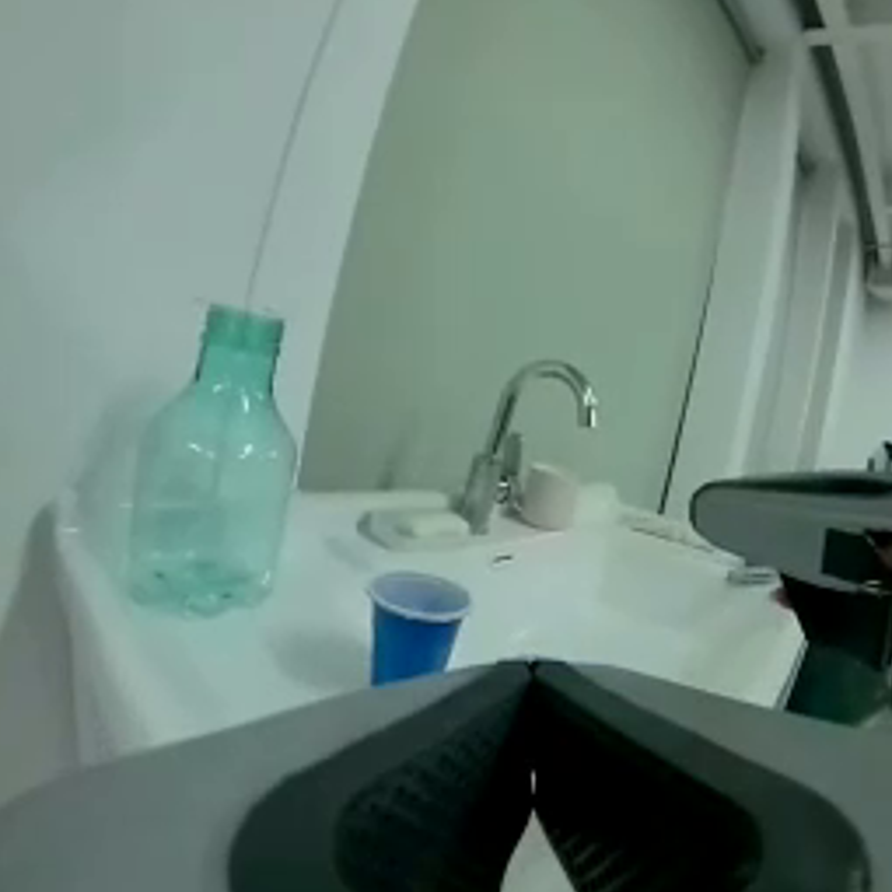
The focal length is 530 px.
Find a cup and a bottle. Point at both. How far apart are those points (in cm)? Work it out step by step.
Cup: at (418, 627), depth ≈ 31.6 cm
Bottle: at (215, 466), depth ≈ 37.1 cm
Offset across the image ≈ 19.5 cm
Depth offset = 37.1 - 31.6 = 5.5 cm
Total distance = √(offset across the image² + depth offset²) = √(19.5² + 5.5²) = 20.3 cm
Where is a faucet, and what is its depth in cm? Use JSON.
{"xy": [484, 484], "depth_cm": 73.5}
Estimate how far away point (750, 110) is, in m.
1.893
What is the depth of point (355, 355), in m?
0.769
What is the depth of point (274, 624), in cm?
38.8
